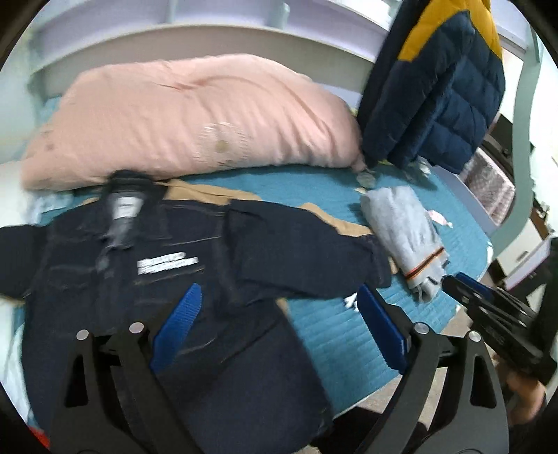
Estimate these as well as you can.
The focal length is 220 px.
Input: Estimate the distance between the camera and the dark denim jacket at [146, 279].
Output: 27.0 cm
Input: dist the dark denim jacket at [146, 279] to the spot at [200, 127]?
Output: 30.6 cm
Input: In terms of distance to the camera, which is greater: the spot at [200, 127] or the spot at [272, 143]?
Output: The spot at [272, 143]
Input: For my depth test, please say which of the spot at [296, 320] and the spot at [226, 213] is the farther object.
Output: The spot at [226, 213]
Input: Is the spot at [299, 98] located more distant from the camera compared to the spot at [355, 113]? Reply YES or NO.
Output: NO
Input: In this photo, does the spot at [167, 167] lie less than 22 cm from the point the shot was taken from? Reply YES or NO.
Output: NO
